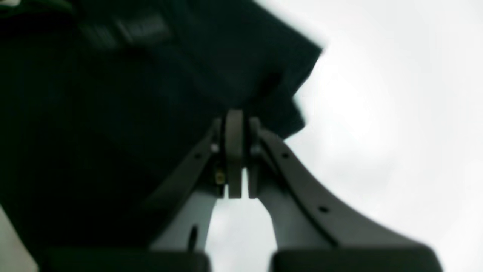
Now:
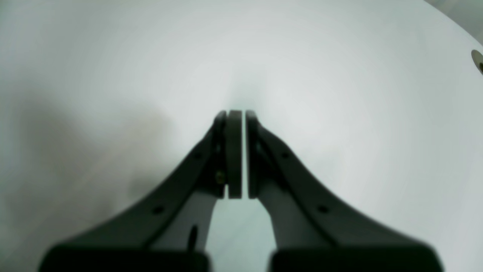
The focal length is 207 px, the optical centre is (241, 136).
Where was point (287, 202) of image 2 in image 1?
on the gripper
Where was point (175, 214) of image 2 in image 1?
on the gripper
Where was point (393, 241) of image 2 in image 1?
on the gripper
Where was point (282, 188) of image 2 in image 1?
on the gripper
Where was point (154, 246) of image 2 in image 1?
on the gripper
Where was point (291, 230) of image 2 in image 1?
on the gripper
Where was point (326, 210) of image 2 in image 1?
on the gripper
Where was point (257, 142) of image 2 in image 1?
on the gripper
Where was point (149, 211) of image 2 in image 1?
on the gripper
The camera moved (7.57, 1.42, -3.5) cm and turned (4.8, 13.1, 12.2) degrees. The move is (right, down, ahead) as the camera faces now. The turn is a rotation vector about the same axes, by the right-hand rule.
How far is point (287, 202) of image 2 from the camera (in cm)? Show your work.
In image 1: it moves with the camera, so can't triangulate
Depth by eye: about 6.9 cm
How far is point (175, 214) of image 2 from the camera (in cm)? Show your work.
In image 1: it moves with the camera, so can't triangulate
Depth by eye: about 5.8 cm
